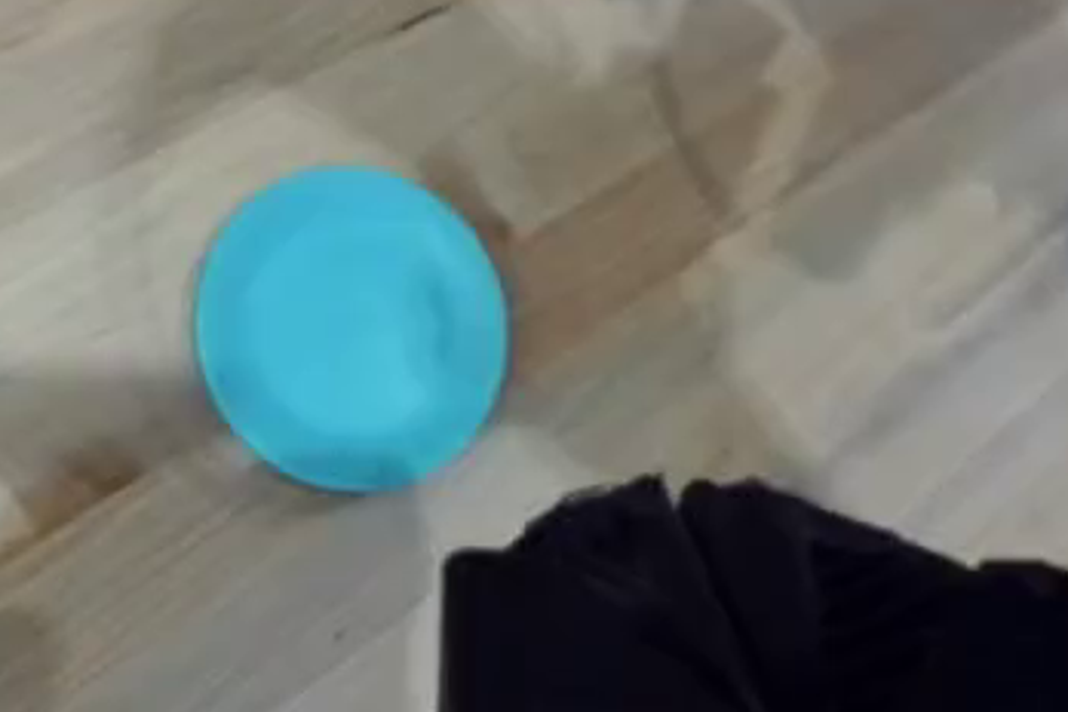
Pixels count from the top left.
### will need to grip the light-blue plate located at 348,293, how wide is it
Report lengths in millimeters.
114 mm

